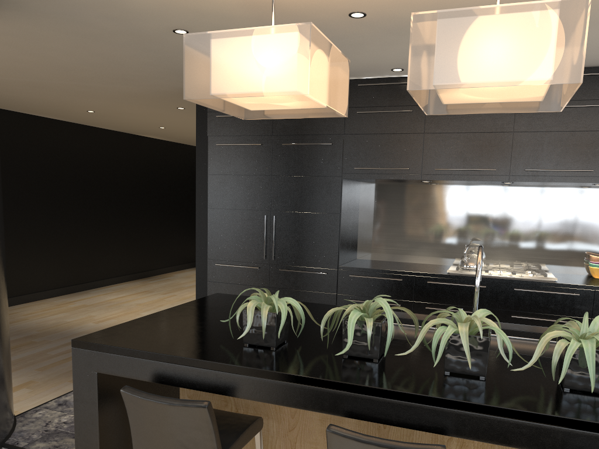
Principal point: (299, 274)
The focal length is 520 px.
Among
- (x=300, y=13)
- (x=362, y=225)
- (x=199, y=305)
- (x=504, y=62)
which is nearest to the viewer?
(x=504, y=62)

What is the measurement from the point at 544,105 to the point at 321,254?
2.97m

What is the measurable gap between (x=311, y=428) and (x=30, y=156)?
6.90 meters

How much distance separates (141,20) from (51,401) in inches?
102

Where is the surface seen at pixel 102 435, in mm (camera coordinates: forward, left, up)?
(2114, 806, -661)

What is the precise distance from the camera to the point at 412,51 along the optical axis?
1769mm

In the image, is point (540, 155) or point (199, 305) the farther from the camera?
point (540, 155)

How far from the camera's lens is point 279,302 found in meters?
2.03

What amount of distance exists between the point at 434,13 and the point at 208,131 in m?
3.77

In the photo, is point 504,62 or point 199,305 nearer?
point 504,62

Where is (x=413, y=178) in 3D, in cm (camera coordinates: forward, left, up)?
(455, -101, 85)

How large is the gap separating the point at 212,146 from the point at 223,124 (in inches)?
9.6

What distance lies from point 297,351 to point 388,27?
2291 mm

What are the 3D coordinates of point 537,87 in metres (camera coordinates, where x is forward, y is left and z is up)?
(1.82, -0.84, 0.66)

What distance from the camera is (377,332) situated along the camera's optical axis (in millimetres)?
1904

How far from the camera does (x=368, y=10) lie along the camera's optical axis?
9.69 ft

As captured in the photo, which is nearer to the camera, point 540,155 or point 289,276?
point 540,155

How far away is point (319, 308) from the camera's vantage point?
280 cm

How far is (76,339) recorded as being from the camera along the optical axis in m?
2.08

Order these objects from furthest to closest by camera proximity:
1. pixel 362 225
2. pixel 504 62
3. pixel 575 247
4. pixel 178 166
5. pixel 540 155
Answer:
pixel 178 166 > pixel 362 225 > pixel 575 247 > pixel 540 155 > pixel 504 62

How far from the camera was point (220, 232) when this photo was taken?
5289mm

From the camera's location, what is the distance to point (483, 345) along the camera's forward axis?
1748 mm

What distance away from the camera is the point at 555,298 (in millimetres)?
4270
